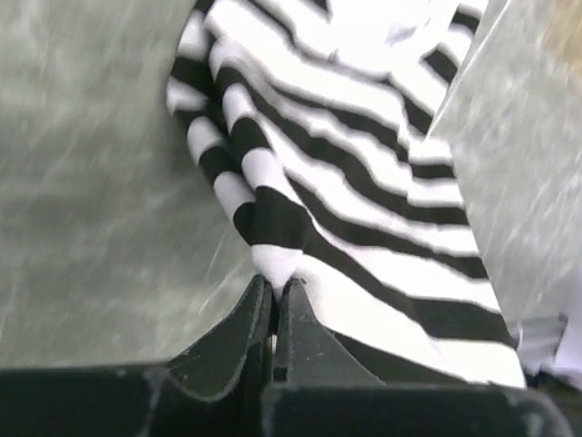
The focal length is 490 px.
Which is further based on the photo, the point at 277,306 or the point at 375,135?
the point at 375,135

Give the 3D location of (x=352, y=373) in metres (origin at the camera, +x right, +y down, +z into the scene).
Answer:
(0.010, 0.025, 0.077)

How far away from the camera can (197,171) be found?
0.263 metres

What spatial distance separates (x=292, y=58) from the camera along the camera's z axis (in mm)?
263

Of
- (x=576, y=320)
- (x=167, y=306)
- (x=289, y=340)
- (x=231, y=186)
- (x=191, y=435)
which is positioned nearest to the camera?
(x=191, y=435)

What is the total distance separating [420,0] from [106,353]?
0.288 metres

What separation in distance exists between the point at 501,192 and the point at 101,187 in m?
0.389

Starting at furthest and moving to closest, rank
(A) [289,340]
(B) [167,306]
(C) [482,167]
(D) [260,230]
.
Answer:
(C) [482,167], (B) [167,306], (D) [260,230], (A) [289,340]

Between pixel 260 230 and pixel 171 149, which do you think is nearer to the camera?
pixel 260 230

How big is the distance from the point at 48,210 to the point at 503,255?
18.13 inches

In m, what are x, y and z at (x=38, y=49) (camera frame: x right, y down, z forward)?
(-0.103, -0.069, 0.200)

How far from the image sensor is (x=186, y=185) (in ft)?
0.855

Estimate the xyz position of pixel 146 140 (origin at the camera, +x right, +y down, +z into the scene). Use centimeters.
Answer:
(-7.0, -3.8, 24.0)

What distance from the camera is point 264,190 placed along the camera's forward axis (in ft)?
0.523

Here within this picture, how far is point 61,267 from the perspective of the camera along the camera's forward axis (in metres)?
0.232

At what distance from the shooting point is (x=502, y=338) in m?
0.240

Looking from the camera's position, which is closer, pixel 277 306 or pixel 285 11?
pixel 277 306

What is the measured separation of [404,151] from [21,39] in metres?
0.212

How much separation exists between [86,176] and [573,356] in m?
0.782

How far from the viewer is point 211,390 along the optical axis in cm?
6.8

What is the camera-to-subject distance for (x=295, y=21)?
263 mm

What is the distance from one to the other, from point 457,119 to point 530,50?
113 mm

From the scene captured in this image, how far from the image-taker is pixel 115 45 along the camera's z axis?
218 millimetres
